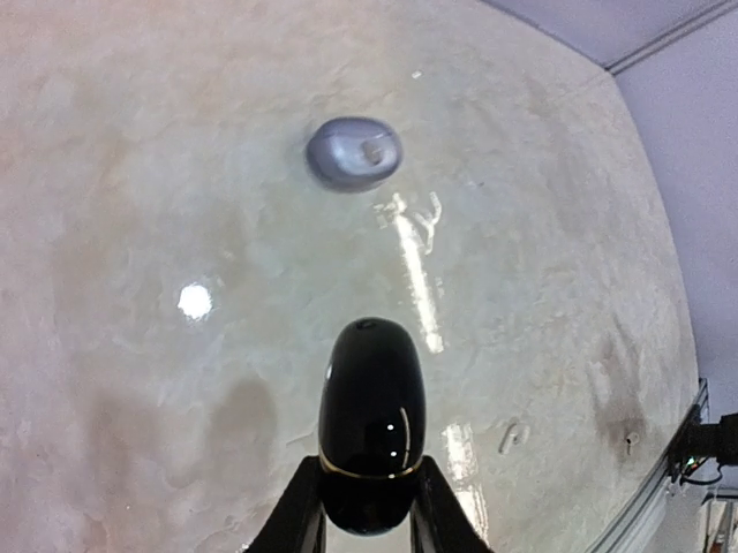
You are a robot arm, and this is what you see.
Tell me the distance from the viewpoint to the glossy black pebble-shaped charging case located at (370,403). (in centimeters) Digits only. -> 8.2
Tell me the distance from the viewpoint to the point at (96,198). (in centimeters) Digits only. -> 18.2
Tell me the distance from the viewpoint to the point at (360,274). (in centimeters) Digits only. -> 25.4
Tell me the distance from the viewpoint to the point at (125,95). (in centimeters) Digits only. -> 19.9
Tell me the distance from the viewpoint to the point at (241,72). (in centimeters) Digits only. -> 24.3
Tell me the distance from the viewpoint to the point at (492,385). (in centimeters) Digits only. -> 29.0
